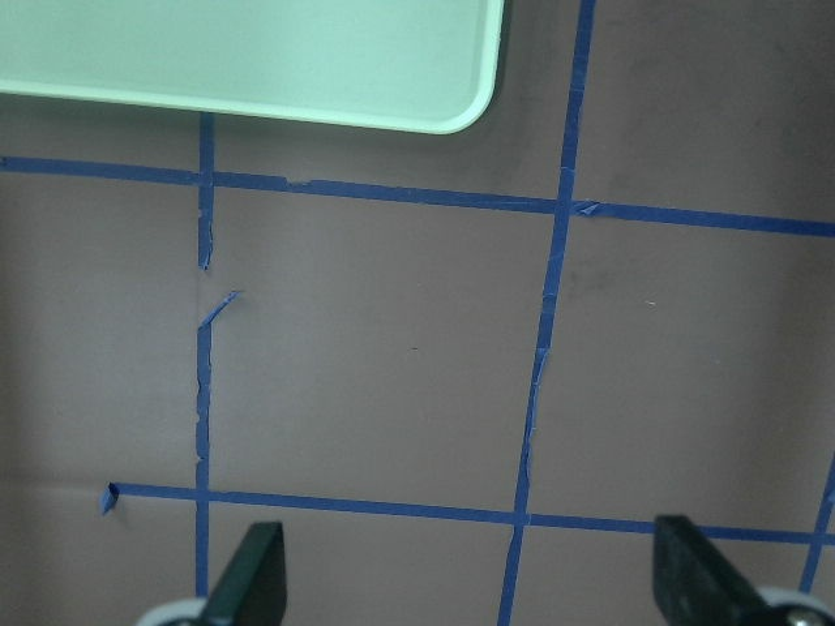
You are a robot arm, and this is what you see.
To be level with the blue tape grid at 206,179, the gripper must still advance 26.2 cm.
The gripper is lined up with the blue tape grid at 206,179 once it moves 15.9 cm to the left and 12.3 cm up.
